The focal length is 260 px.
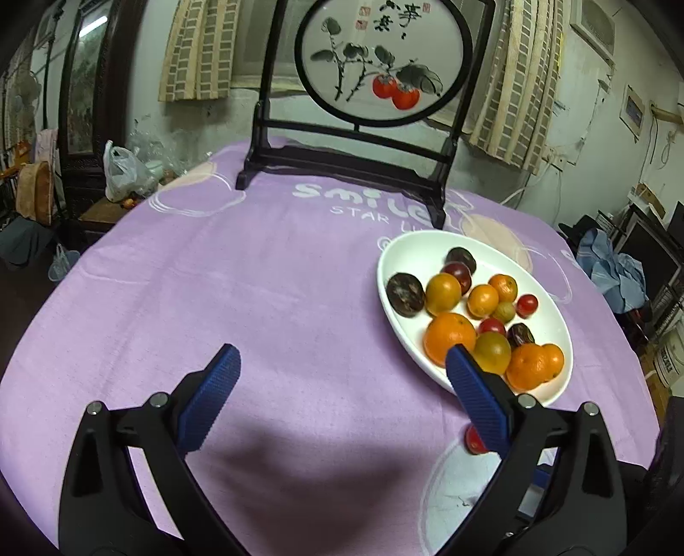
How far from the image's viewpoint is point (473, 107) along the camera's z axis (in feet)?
2.691

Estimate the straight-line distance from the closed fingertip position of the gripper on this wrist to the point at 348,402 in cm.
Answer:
7.5

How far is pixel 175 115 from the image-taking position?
2.914ft

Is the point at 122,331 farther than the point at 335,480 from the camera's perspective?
Yes

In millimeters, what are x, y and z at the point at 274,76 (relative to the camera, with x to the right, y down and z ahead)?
(-271, -785, 820)

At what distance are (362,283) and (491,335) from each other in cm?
14.0

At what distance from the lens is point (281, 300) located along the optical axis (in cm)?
23.4

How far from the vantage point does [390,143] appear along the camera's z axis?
0.408 m

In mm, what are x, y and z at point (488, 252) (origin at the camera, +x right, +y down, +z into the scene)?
(209, -27, 333)

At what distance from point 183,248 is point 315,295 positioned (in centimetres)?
15.5

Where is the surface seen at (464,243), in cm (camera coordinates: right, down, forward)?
(17.1, -4.0, 33.8)

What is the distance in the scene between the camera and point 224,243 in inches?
10.75

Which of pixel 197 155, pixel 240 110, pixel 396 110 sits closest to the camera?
pixel 396 110

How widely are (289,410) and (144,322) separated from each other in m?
0.141

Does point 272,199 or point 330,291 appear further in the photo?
point 272,199

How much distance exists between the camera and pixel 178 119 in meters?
0.899

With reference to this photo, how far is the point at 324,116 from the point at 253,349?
994 millimetres

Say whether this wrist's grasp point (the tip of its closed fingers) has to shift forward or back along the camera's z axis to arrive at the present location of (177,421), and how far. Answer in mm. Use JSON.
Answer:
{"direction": "back", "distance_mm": 73}

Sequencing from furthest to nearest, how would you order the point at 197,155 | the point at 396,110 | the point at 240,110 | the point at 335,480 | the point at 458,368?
the point at 197,155
the point at 240,110
the point at 396,110
the point at 335,480
the point at 458,368

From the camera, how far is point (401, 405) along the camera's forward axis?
0.586ft

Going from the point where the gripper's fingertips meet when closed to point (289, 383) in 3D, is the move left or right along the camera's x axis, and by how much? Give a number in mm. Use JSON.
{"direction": "left", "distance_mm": 38}

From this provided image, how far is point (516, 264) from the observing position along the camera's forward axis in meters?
0.317

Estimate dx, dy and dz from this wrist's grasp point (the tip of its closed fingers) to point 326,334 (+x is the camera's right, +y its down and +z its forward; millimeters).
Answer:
(-13, 18, 88)

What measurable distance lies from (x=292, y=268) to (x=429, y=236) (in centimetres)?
17.9

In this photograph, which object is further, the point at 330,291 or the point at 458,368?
the point at 330,291

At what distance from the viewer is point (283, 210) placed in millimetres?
352

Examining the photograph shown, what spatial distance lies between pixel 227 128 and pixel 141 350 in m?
1.101
